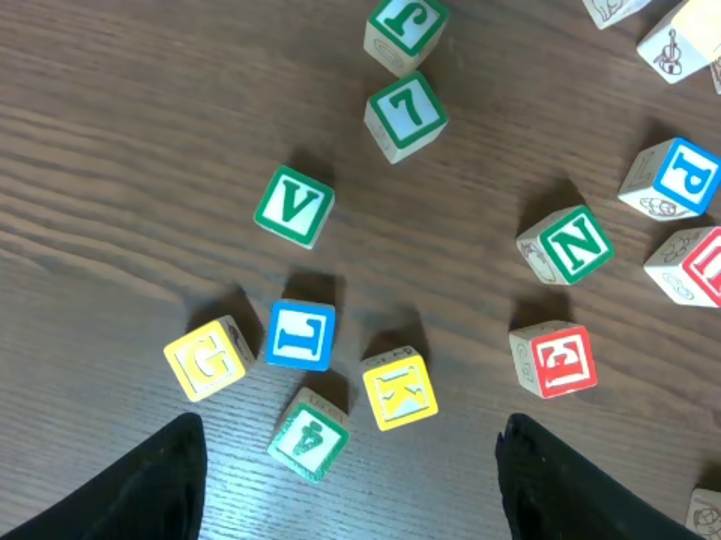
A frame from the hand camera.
depth reading for the green picture cube seen at (x=308, y=440)	23cm
the point at (x=150, y=462) observed depth	7cm
the point at (x=660, y=335) z distance from camera	27cm
depth of the point at (x=196, y=300)	26cm
the point at (x=350, y=35) camera depth	27cm
the point at (x=499, y=39) observed depth	27cm
